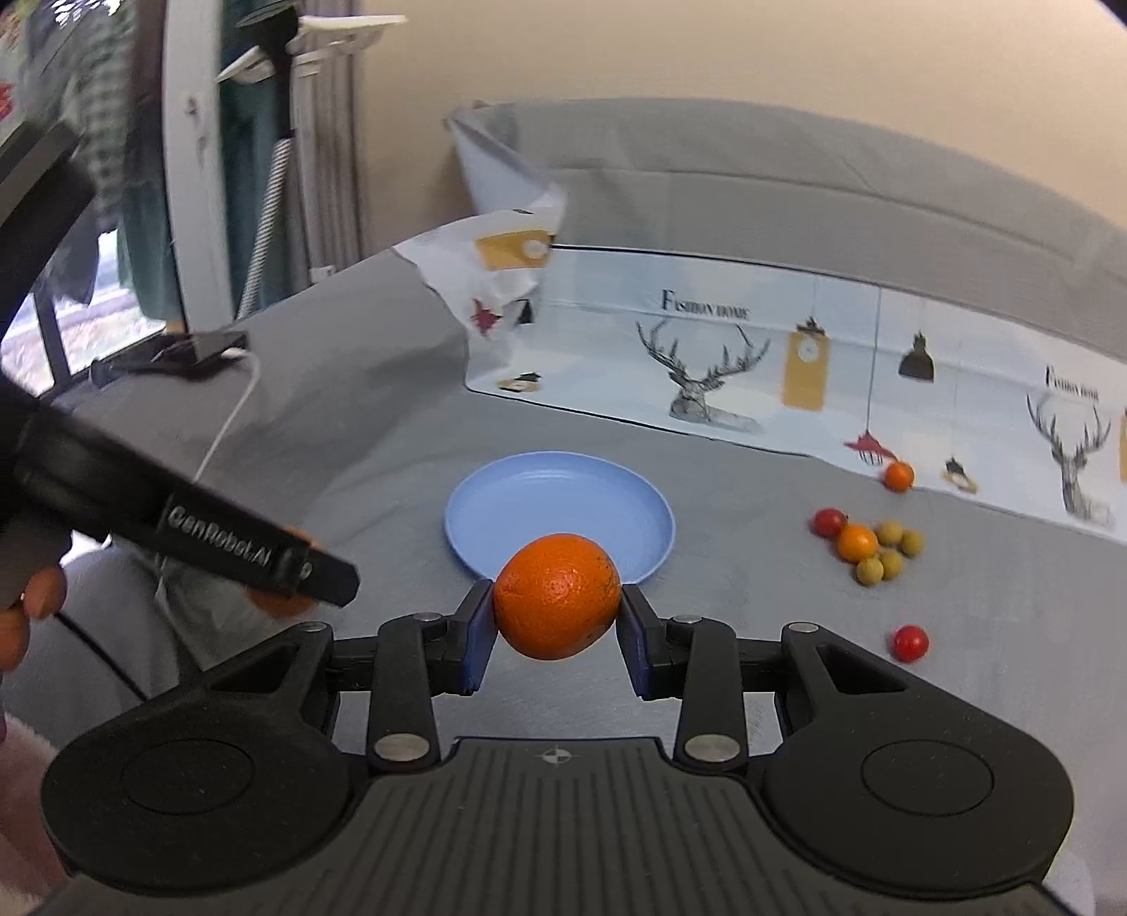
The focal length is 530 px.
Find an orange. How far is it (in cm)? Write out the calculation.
Pixel: (557, 592)
Opposite edges: (505, 639), (606, 554)
Apparent size = √((606 - 505)² + (639 - 554)²) = 132 px
Physical size ≈ 3.4 cm
Depth = focal length · physical size / apparent size = 530 · 3.4 / 132 = 13.7 cm
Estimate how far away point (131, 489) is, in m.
0.090
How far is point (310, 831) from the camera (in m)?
0.040
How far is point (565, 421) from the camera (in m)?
0.641
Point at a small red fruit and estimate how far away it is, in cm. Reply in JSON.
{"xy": [827, 523], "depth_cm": 46.0}
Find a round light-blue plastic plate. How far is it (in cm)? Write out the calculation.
Pixel: (514, 500)
Opposite edges: (445, 512), (673, 520)
Apparent size = √((673 - 445)² + (520 - 512)²) = 228 px
Physical size ≈ 20.0 cm
Depth = focal length · physical size / apparent size = 530 · 20.0 / 228 = 46.5 cm
